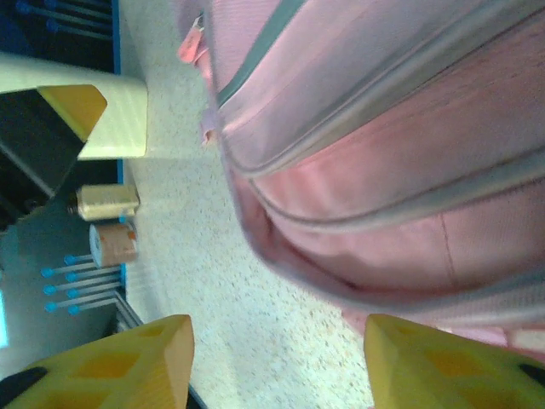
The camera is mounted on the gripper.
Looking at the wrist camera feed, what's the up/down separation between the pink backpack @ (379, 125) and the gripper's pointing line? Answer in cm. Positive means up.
+4.3

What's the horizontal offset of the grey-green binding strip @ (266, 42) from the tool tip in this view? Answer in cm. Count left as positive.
+0.6

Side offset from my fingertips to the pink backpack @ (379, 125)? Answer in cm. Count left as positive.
-4.0

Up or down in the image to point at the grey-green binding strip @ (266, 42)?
up

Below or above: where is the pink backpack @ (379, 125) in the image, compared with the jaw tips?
above

